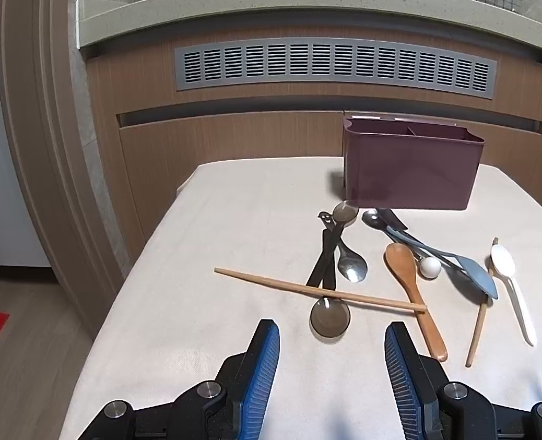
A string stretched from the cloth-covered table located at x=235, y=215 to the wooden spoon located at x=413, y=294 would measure 25 cm.
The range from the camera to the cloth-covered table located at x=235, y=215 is 42 cm.
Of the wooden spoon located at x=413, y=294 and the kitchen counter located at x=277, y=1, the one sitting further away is the kitchen counter.
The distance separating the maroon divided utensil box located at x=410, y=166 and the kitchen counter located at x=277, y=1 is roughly 34 cm.
